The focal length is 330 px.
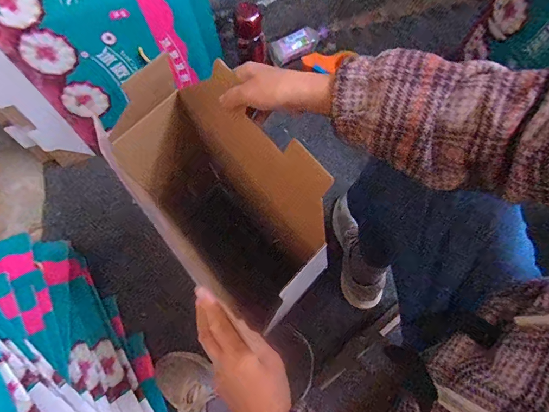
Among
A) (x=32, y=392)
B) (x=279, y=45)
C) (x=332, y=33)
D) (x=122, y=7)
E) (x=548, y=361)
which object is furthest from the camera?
(x=332, y=33)

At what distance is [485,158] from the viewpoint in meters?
0.298

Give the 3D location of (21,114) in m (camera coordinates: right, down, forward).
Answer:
(-0.564, -0.205, 0.743)

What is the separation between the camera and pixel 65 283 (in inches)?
27.38

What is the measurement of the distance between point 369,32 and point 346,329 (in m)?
0.843

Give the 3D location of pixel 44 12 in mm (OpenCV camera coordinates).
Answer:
(-410, -344, 593)

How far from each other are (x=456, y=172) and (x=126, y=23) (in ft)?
2.168

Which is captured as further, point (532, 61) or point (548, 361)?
point (532, 61)

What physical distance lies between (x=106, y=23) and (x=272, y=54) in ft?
1.394

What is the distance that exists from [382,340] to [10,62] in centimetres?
92.3

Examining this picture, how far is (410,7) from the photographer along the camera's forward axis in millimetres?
943

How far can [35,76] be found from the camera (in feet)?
2.223

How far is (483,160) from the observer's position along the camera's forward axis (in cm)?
29.9

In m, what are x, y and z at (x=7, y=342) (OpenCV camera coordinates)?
(-0.452, 0.232, 0.563)

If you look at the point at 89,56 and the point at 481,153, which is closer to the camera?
the point at 481,153

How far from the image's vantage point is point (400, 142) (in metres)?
0.321

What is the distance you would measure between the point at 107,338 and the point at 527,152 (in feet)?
2.515

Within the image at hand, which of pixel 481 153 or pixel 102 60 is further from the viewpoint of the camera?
pixel 102 60

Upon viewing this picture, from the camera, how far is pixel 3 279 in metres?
0.640

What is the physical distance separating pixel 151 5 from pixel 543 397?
781mm

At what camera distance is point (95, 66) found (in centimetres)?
70.5

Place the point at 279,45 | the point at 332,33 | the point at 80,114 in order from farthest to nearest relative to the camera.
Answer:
the point at 332,33
the point at 279,45
the point at 80,114

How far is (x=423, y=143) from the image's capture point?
0.312 metres
